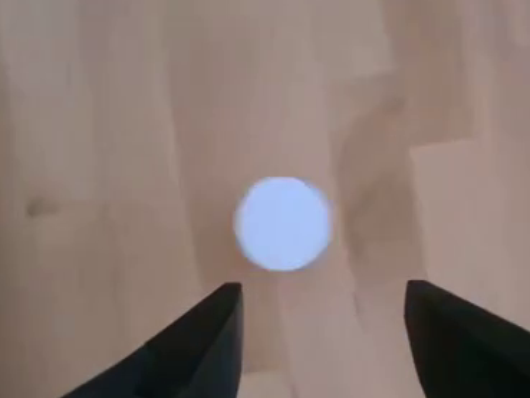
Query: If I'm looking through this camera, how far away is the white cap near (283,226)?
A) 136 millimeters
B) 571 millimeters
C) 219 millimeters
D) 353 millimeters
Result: C
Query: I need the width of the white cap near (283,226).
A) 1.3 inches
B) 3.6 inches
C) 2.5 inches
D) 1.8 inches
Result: D
